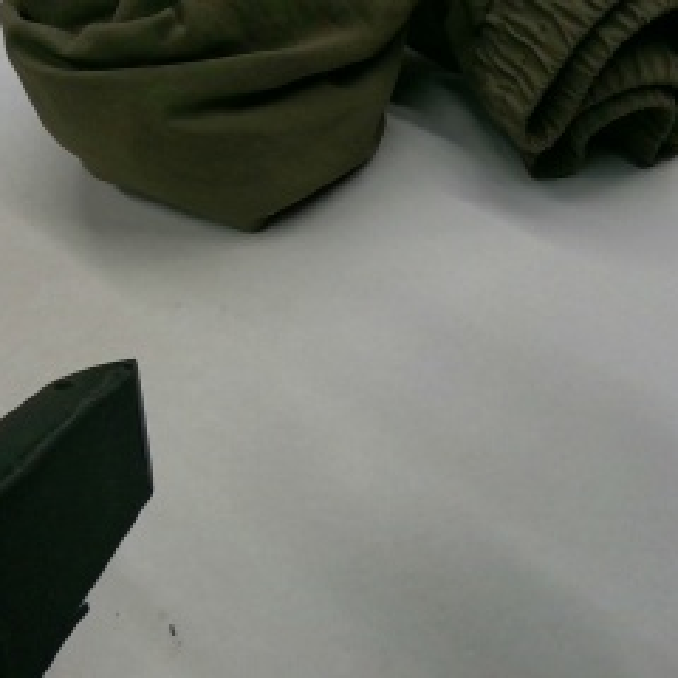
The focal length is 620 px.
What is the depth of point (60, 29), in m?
0.156
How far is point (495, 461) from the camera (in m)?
0.151
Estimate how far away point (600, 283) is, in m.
0.196
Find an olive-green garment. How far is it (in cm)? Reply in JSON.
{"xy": [210, 100], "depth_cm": 16.6}
